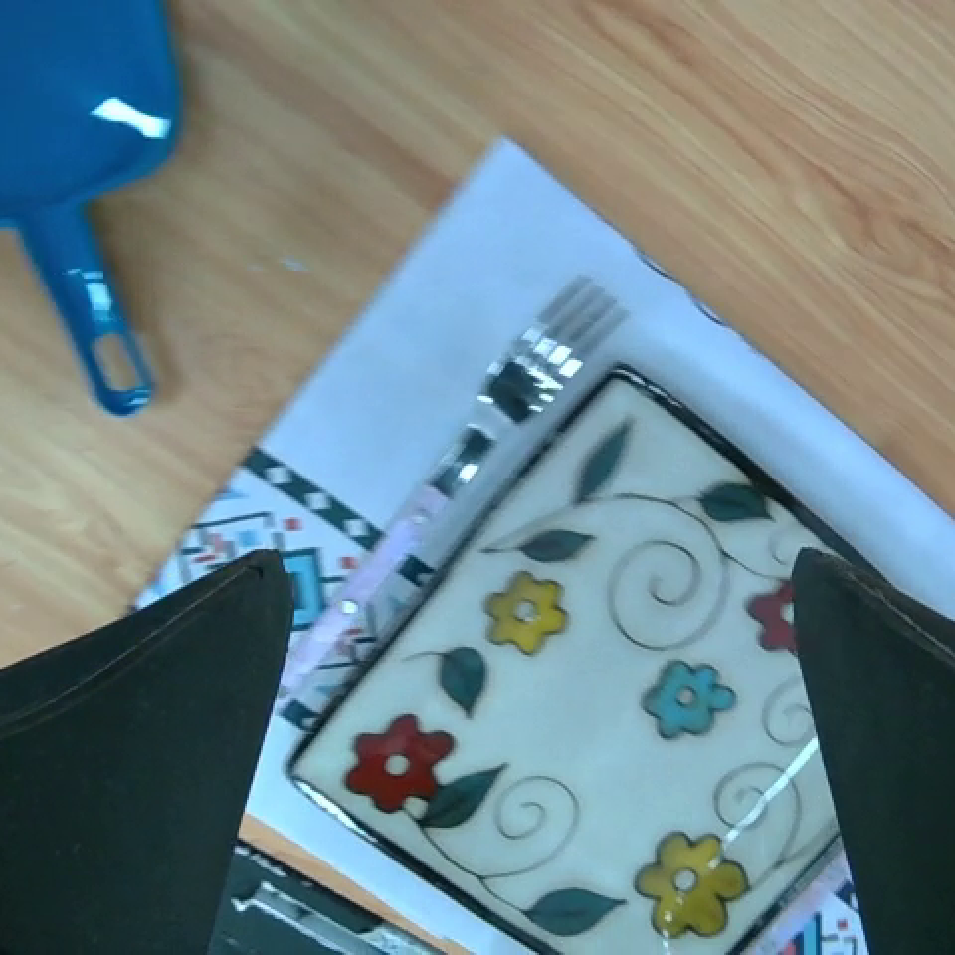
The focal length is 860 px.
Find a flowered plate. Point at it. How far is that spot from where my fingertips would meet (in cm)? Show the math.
Where the fingertips would meet: pixel (506, 576), depth ~ 14.9 cm
Flowered plate: pixel (564, 747), depth ~ 35.7 cm
Ahead = object depth - fingertip depth = 35.7 - 14.9 = 20.8 cm
Right of the fingertips ~ 1.6 cm
Down from the fingertips ~ 9.7 cm
Distance = sqrt(ahead**2 + right**2 + down**2) = sqrt(20.8**2 + 1.6**2 + 9.7**2) = 23.0 cm
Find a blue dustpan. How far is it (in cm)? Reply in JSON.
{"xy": [6, 98], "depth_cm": 30.2}
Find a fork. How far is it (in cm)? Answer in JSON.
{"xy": [528, 377], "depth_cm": 33.6}
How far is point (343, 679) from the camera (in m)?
0.346
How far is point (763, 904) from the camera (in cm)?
37.5
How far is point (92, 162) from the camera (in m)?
0.307
